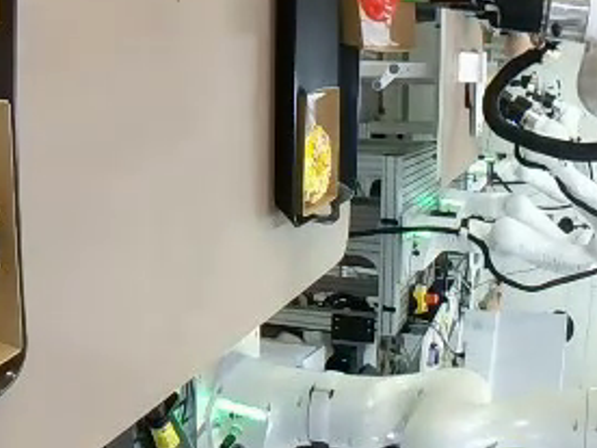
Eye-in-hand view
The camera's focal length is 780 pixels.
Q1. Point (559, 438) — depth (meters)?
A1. 0.920

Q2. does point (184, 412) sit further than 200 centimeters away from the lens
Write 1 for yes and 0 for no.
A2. 0

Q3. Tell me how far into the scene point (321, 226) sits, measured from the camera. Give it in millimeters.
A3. 1084

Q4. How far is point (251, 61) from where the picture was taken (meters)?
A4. 0.807

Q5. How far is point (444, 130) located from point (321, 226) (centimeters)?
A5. 153.8

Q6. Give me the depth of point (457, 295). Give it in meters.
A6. 3.088

